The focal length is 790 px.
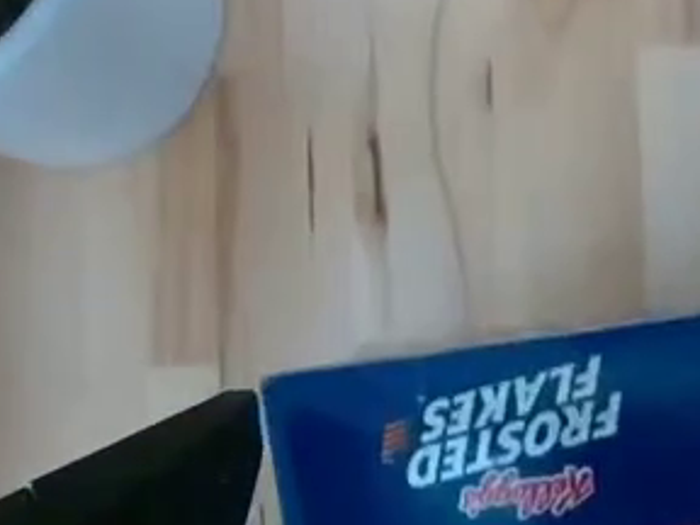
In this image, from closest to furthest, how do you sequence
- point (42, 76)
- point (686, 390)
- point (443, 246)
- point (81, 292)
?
1. point (686, 390)
2. point (42, 76)
3. point (443, 246)
4. point (81, 292)

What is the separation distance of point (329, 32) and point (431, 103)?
0.040 metres

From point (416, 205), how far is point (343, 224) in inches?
0.92

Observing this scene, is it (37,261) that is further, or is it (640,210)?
(37,261)

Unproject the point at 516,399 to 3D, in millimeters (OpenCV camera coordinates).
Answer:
(24, 20, 109)

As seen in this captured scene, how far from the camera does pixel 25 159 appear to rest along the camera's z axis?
0.256 metres

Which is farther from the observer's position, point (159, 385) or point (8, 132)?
point (159, 385)

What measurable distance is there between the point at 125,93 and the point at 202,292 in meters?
0.063

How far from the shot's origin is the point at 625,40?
22.8cm

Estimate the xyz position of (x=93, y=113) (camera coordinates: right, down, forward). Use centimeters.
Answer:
(-6.9, -4.1, 23.2)

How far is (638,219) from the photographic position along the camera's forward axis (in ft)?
0.735

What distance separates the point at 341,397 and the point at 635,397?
0.141ft

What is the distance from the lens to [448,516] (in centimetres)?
10.9

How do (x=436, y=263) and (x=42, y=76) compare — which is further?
(x=436, y=263)

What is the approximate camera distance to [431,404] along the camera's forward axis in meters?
0.113

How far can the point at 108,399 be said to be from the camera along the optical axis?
26.2 centimetres

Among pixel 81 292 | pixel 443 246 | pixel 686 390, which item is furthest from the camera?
pixel 81 292

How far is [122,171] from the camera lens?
26.6 cm

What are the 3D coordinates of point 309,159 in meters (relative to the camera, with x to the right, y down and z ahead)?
(-0.011, -0.032, 0.250)

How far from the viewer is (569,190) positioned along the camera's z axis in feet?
0.753

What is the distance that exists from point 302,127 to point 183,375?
8.6 centimetres

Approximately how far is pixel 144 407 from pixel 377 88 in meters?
0.124

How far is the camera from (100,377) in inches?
10.36
